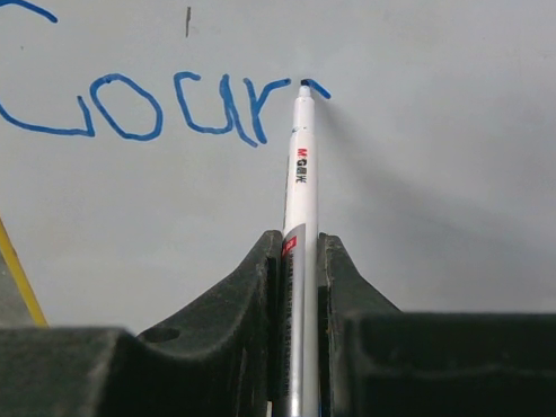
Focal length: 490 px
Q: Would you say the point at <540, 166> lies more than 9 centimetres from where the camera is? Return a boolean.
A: true
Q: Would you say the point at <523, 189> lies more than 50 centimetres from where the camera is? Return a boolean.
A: false
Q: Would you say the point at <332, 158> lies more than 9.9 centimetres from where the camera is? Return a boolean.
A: true
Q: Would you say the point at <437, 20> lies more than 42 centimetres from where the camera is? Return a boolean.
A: false
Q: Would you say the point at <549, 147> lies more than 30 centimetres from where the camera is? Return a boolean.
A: false
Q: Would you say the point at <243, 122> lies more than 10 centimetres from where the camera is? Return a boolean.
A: true
